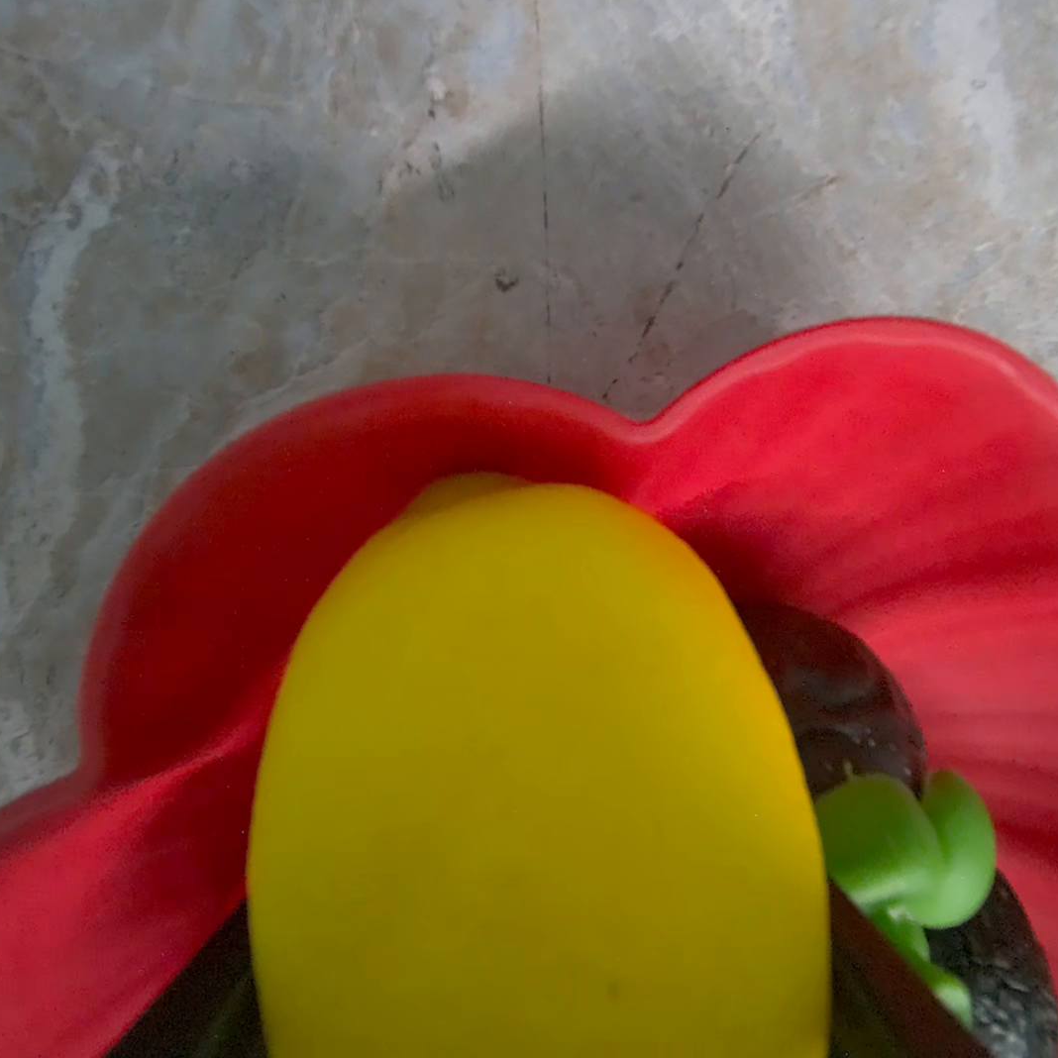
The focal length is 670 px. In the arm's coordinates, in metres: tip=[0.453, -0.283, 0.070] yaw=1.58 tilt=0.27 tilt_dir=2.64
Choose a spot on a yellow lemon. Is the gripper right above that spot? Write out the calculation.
Yellow lemon: at (533, 866)
Where the gripper would land: (501, 656)
Gap right in the image ≈ -0.005 m (measured in the arm's xy plane; from this camera angle, the point appears right of the landing spot)
Gap up in the image ≈ 0.022 m (measured in the arm's xy plane; from this camera angle, the point appears below the landing spot)
Image right, in the arm's axes = (cos(yaw), sin(yaw)) = (cos(1.58), sin(1.58)) = (-0.009, 1.000)
Image up, in the arm's axes = (-sin(yaw), cos(yaw)) = (-1.000, -0.009)
Move = gap right · image right + gap up · image up = -0.005 · (-0.009, 1.000) + 0.022 · (-1.000, -0.009) = (-0.022, -0.005) m
Goal = tip + move = (0.453, -0.283) + (-0.022, -0.005) = (0.431, -0.288) m
Distance to move = √((-0.022)² + (-0.005)²) = 0.023 m
Lined up (within 0.02 m)? 0.023 ≥ 0.02, so no
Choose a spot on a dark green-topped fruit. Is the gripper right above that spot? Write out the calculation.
Dark green-topped fruit: at (844, 700)
Where the gripper would land: (501, 656)
Gap right in the image ≈ 0.055 m
Gap up in the image ≈ 0.010 m (measured in the arm's xy plane; from this camera angle, the point appears below the landing spot)
Image right, in the arm's axes = (cos(yaw), sin(yaw)) = (cos(1.58), sin(1.58)) = (-0.009, 1.000)
Image up, in the arm's axes = (-sin(yaw), cos(yaw)) = (-1.000, -0.009)
Move = gap right · image right + gap up · image up = 0.055 · (-0.009, 1.000) + 0.010 · (-1.000, -0.009) = (-0.010, 0.055) m
Goal = tip + move = (0.453, -0.283) + (-0.010, 0.055) = (0.443, -0.228) m
Distance to move = √((-0.010)² + 0.055²) = 0.056 m
Lined up (within 0.02 m)? 0.056 ≥ 0.02, so no
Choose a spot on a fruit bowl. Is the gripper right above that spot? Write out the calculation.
Fruit bowl: at (884, 474)
Where the gripper would land: (501, 656)
Gap right in the image ≈ 0.063 m
Gap up in the image ≈ 0.045 m
Image right, in the arm's axes = (cos(yaw), sin(yaw)) = (cos(1.58), sin(1.58)) = (-0.009, 1.000)
Image up, in the arm's axes = (-sin(yaw), cos(yaw)) = (-1.000, -0.009)
Move = gap right · image right + gap up · image up = 0.063 · (-0.009, 1.000) + 0.045 · (-1.000, -0.009) = (-0.046, 0.063) m
Goal = tip + move = (0.453, -0.283) + (-0.046, 0.063) = (0.407, -0.220) m
Distance to move = √((-0.046)² + 0.063²) = 0.078 m
Lined up (within 0.02 m)? 0.078 ≥ 0.02, so no
